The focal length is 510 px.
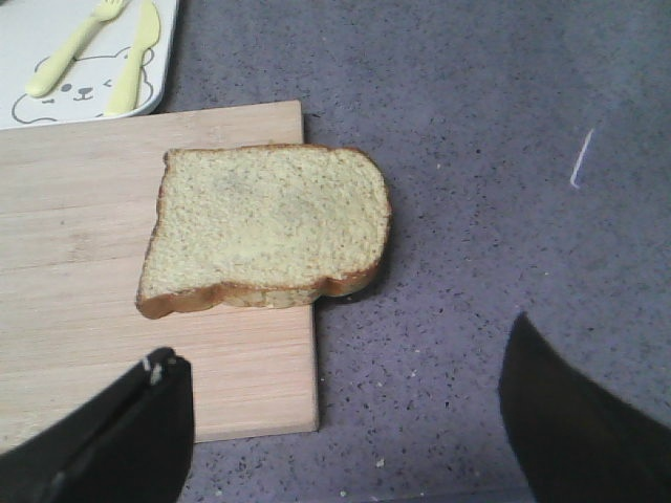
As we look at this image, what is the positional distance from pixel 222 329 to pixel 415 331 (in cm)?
10.8

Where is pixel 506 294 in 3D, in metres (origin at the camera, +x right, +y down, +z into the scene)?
(0.102, 0.032, 0.302)

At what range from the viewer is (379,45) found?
0.454 metres

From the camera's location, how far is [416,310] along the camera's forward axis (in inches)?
11.85

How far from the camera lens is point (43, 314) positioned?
29.9cm

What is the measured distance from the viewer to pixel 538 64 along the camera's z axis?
0.422 meters

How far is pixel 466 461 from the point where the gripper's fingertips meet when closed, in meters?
0.167

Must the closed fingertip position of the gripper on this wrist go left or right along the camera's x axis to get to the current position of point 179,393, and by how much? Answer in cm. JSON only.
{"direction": "left", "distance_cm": 3.5}

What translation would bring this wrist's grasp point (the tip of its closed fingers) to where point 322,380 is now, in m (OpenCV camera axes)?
(-0.008, 0.045, 0.165)

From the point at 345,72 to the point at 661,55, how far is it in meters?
0.254

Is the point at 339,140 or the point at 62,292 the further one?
the point at 339,140

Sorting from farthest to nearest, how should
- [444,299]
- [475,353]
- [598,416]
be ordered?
1. [444,299]
2. [475,353]
3. [598,416]

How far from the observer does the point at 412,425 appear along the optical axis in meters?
0.263

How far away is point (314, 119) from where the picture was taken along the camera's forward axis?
1.324ft

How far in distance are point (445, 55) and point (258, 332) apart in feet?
0.961

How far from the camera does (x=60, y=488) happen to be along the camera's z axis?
0.066 meters

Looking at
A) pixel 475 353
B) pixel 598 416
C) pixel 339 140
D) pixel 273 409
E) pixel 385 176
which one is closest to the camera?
pixel 598 416

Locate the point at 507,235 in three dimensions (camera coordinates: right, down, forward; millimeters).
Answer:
(111, -3, 327)

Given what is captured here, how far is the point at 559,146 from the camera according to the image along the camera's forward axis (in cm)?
36.8

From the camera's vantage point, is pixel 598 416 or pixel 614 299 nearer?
pixel 598 416

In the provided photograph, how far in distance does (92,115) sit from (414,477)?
35.6cm

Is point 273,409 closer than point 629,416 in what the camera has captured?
No

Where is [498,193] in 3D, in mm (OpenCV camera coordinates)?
(112, -31, 347)

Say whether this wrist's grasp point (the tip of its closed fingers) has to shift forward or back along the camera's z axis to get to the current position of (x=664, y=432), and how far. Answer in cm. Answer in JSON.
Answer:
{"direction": "back", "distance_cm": 4.2}

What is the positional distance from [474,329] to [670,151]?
199mm

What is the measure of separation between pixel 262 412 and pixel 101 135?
0.245m

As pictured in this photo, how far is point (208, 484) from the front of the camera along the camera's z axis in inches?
10.02
